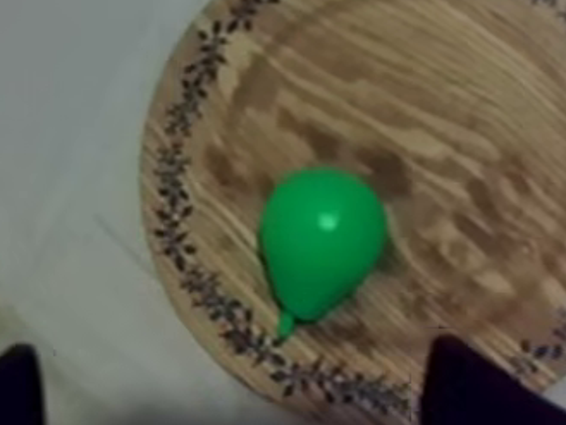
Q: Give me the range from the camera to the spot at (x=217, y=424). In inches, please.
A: roughly 16.1 inches
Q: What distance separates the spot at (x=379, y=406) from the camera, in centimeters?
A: roughly 38.3 centimeters
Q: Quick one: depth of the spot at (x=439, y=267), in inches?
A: roughly 15.4 inches
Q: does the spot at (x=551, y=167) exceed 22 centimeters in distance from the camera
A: yes
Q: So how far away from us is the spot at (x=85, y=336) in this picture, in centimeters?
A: roughly 43.3 centimeters
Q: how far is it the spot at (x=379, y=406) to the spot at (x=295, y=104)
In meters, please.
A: roughly 0.195 meters
